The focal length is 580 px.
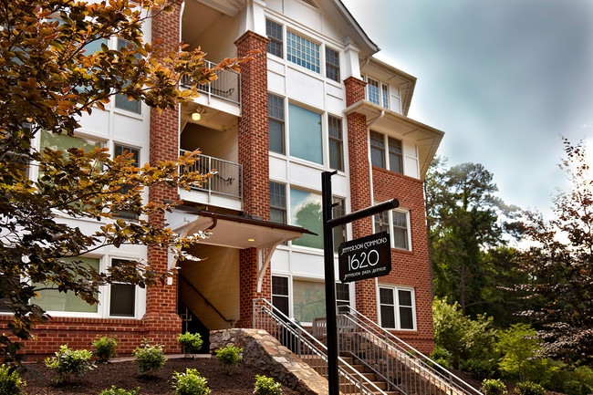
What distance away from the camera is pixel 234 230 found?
15289 mm

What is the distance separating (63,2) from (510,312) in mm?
45206

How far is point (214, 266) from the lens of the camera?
61.5ft

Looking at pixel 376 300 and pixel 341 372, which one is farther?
pixel 376 300

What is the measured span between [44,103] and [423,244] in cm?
1936

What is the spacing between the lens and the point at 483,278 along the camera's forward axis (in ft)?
150

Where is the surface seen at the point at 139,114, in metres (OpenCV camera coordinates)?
(-4.30, -2.27, 15.93)

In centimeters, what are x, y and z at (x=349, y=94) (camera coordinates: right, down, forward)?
(196, -379, 2144)

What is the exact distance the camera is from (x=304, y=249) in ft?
61.2

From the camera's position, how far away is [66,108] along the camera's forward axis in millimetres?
5363

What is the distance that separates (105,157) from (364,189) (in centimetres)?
1557

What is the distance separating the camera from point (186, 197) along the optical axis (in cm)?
1598

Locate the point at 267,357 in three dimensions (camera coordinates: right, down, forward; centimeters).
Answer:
(-63, 350, 1278)

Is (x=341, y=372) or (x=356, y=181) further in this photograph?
(x=356, y=181)

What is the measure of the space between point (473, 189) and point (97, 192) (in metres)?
47.3

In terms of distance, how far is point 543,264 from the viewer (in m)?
16.6

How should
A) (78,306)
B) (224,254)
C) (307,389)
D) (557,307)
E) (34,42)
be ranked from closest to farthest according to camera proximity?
(34,42) < (307,389) < (78,306) < (224,254) < (557,307)

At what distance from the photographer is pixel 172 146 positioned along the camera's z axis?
629 inches

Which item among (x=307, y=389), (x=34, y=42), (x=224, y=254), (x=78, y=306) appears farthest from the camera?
(x=224, y=254)

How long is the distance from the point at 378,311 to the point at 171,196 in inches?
344

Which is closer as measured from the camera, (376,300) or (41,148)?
(41,148)

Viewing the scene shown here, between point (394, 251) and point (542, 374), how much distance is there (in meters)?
8.87

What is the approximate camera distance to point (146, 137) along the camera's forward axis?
15891 mm
